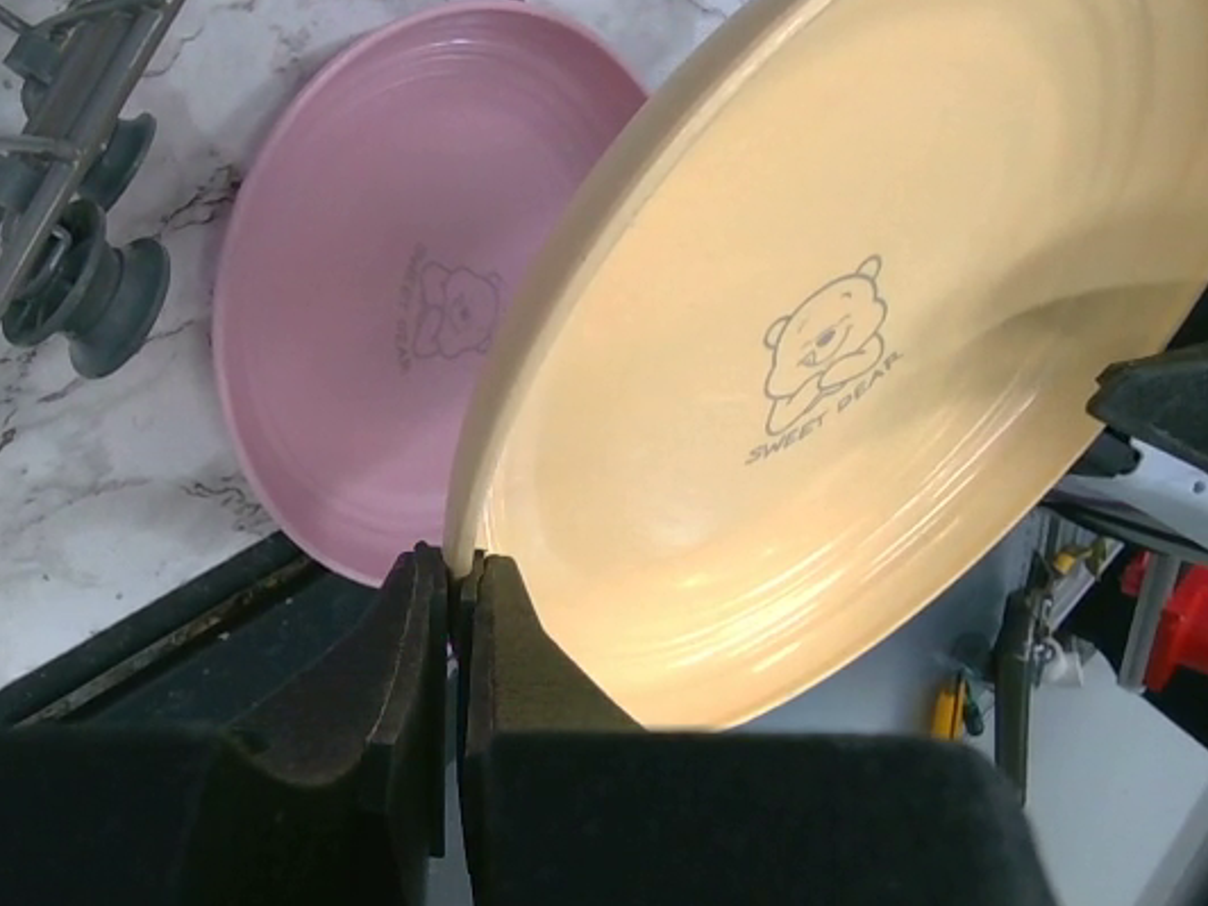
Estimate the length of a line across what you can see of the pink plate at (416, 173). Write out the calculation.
Physical span ~ 17.3 cm
Opposite edges: (270, 512), (509, 2)
Span in pixels = sqrt((509 - 270)**2 + (512 - 2)**2) = 563 px
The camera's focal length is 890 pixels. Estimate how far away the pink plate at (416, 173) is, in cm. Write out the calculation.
Depth = focal length * physical span / span in pixels = 890 * 17.3 / 563 = 27.3 cm
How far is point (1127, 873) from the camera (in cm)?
202.4
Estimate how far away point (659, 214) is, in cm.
14.2
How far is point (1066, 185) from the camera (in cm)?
18.7
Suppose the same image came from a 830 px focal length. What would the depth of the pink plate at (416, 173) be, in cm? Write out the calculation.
Depth = focal length * physical span / span in pixels = 830 * 17.3 / 563 = 25.5 cm
